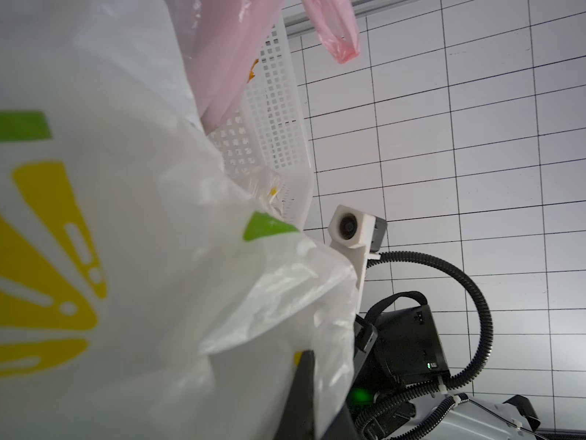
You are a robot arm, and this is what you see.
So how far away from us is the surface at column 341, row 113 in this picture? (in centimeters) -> ~61.5 centimeters.
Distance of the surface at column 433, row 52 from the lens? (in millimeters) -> ~541 millimeters.
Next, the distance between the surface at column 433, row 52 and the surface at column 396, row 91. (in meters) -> ~0.105 meters.
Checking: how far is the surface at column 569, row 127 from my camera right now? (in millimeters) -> ~476 millimeters.
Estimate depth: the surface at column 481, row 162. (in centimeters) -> ~53.0 centimeters.
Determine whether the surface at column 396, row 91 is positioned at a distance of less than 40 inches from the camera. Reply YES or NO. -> YES.
